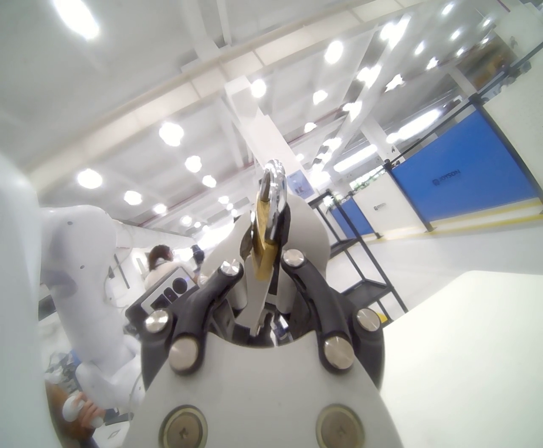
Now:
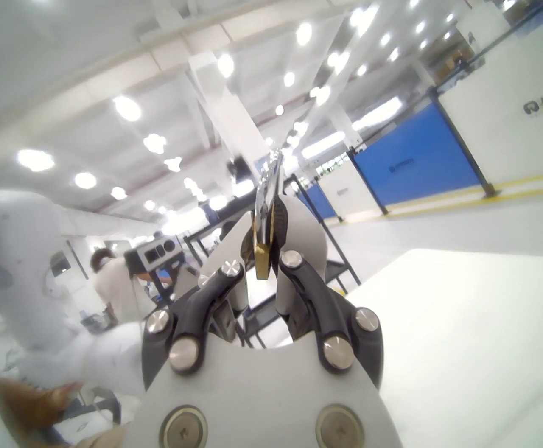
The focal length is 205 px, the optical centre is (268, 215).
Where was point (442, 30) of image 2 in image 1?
[479, 35]
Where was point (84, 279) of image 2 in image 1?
[126, 288]
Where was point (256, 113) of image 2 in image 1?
[287, 131]
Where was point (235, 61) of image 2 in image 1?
[267, 84]
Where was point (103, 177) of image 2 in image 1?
[147, 195]
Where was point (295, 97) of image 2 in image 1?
[326, 114]
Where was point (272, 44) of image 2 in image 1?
[303, 65]
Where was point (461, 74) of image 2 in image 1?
[506, 79]
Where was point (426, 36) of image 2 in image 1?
[463, 42]
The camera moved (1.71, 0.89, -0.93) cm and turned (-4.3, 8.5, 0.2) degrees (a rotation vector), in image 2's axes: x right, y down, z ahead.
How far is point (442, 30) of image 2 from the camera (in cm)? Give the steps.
In image 1: (479, 35)
Lens distortion: too large to triangulate
Depth by eye ≈ 367.2 cm
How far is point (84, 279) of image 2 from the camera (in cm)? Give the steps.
In image 1: (126, 288)
Lens distortion: too large to triangulate
Depth by eye ≈ 349.1 cm
